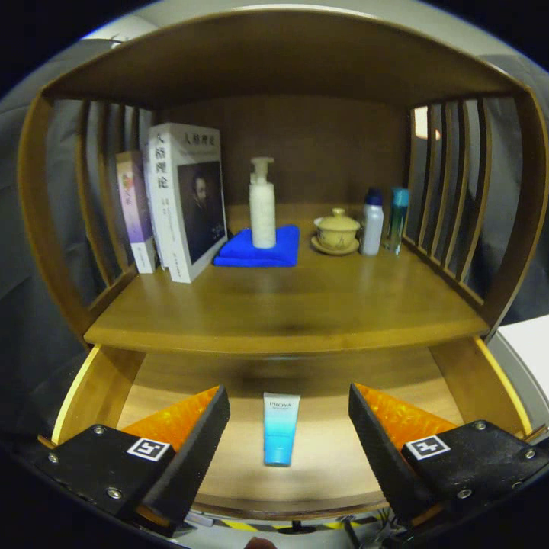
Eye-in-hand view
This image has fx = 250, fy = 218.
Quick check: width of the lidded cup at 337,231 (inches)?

2.8 inches

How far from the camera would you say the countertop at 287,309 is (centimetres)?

30.4 centimetres

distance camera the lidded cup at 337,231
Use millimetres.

401 millimetres

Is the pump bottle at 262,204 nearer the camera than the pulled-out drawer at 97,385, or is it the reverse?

the pulled-out drawer

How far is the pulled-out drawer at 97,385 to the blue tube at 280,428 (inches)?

9.6 inches

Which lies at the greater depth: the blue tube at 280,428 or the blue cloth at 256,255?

the blue cloth

